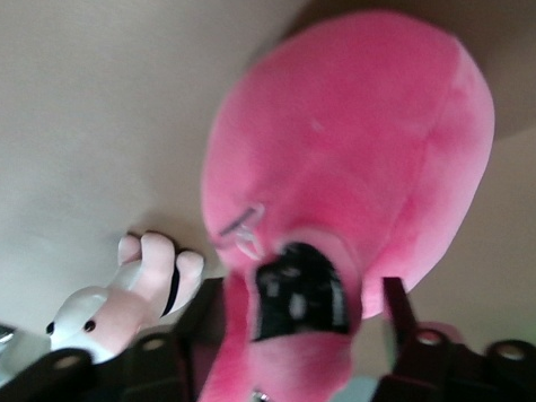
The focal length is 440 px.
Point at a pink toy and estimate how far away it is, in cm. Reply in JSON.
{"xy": [350, 141], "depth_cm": 17.1}
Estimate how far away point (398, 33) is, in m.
0.196
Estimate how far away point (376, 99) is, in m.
0.179
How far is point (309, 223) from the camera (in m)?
0.158
